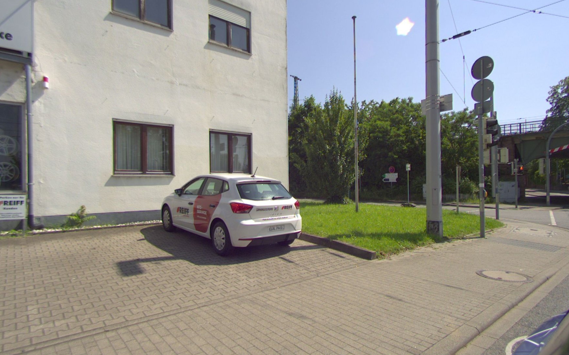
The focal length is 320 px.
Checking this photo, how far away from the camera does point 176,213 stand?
7.40 m

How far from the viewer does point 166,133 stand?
9854mm

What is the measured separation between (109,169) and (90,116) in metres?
1.37

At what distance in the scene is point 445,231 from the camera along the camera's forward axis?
8.38m

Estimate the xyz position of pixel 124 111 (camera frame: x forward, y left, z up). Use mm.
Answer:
(8741, 4383, 1747)

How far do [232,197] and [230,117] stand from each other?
5676mm

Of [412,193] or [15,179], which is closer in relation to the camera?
[15,179]

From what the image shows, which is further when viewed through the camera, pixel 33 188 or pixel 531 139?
pixel 531 139

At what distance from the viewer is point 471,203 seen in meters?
23.2

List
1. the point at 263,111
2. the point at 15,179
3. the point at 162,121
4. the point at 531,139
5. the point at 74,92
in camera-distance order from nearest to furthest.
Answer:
1. the point at 15,179
2. the point at 74,92
3. the point at 162,121
4. the point at 263,111
5. the point at 531,139

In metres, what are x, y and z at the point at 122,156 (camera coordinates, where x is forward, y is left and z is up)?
(9.05, 4.60, 0.58)

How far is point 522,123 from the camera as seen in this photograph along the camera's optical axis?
2897 cm

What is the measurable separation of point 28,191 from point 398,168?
1101 inches

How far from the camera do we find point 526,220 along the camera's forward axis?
546 inches

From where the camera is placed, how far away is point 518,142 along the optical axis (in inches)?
1196

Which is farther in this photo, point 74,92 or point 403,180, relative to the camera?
point 403,180

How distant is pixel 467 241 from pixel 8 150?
36.1 feet

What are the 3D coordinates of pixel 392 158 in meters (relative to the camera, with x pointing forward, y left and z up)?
(28.59, -9.48, 1.62)

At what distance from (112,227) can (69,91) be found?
3.43 metres

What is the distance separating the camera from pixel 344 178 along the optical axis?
16993 mm

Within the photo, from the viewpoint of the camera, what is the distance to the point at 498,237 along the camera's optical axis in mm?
8503

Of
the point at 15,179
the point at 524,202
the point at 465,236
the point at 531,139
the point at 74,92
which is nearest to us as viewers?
the point at 15,179

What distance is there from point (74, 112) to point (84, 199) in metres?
2.12
